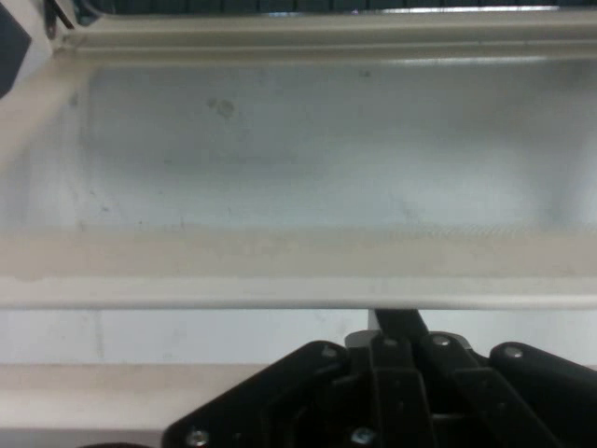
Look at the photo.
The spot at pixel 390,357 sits 12.9 cm from the camera.
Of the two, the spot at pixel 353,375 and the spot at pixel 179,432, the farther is the spot at pixel 353,375.
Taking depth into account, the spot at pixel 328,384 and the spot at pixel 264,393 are 1.7 cm apart.
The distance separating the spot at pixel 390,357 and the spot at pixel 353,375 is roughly 1.0 cm.
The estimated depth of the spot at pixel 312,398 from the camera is 12.5 cm.
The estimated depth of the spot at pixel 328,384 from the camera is 12.6 cm.
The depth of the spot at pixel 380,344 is 13.4 cm.
